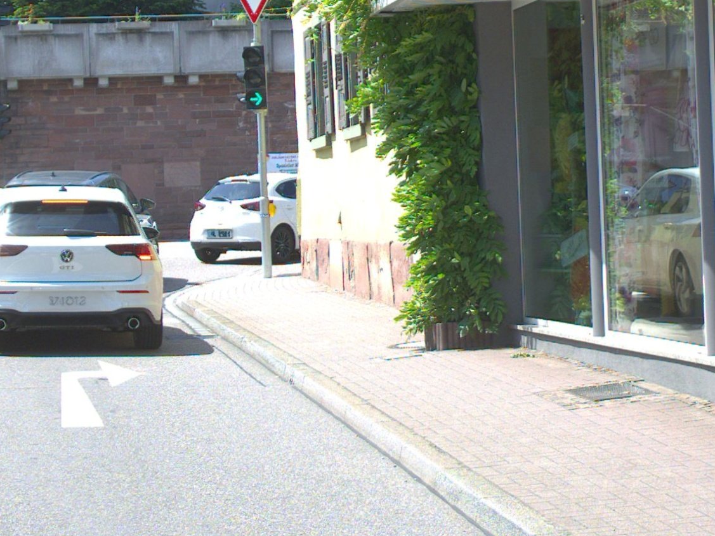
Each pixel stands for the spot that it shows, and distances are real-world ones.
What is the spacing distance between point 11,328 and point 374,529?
31.2ft

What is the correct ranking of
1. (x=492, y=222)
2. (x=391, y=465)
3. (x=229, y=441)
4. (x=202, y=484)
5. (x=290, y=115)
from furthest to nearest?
(x=290, y=115) → (x=492, y=222) → (x=229, y=441) → (x=391, y=465) → (x=202, y=484)

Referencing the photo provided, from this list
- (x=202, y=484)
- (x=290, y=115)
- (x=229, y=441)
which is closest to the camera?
(x=202, y=484)

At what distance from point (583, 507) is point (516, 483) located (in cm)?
100

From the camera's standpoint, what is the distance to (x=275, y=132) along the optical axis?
54.3 metres

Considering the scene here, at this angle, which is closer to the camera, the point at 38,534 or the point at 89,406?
the point at 38,534

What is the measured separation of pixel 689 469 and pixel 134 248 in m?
9.25

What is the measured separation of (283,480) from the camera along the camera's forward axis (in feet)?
36.2

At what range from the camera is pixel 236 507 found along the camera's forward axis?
33.1 ft

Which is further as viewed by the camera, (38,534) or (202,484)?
(202,484)

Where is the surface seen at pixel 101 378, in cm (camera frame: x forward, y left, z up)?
(1659, 195, -83)

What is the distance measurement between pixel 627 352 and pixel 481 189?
9.47 ft

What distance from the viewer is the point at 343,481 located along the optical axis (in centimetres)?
1101

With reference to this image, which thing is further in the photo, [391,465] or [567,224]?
[567,224]

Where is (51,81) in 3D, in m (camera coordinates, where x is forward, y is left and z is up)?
(53.16, 7.49, 4.54)

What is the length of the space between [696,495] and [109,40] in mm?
44708

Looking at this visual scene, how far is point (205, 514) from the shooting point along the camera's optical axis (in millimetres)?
9935

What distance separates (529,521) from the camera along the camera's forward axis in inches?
356

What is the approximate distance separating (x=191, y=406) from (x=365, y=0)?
367 centimetres

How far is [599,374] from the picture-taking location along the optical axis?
13.8 meters

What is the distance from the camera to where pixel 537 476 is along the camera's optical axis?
10.2m

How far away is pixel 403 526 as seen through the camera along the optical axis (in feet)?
31.6

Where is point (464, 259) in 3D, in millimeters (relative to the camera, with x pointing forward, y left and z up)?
(16338, -804, 68)
